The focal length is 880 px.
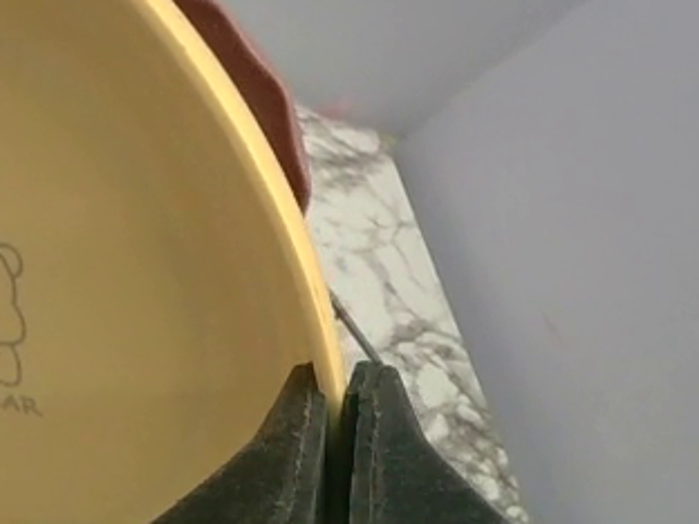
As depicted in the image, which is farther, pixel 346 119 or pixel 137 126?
pixel 346 119

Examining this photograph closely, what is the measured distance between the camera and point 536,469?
80.1 centimetres

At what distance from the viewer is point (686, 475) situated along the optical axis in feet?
2.323

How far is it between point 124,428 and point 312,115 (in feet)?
2.236

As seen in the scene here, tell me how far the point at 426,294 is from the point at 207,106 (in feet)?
2.307

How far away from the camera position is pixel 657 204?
74.7cm

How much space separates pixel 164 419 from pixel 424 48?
68.7 cm

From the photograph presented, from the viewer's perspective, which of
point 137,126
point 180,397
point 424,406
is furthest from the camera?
point 424,406

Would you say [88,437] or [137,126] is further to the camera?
[88,437]

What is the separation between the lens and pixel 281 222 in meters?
0.125

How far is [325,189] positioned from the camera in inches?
30.85

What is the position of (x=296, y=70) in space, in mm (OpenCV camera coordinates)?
(-46, -169, 783)

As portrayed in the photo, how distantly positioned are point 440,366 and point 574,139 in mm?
244

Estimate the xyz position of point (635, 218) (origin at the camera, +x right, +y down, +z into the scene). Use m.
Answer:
(0.251, -0.038, 0.761)

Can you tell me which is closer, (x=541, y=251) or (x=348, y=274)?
(x=348, y=274)

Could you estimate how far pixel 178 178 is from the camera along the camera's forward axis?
14.4cm

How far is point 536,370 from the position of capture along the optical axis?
2.662 ft

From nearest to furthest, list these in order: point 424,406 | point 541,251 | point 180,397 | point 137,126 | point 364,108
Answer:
point 137,126
point 180,397
point 424,406
point 541,251
point 364,108

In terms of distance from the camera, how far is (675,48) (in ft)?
2.460

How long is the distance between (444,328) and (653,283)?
0.191 m

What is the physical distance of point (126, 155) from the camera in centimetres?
14.8

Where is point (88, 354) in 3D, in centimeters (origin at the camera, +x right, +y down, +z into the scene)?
(-4.9, 1.8, 16.8)

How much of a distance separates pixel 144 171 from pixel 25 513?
0.278 ft
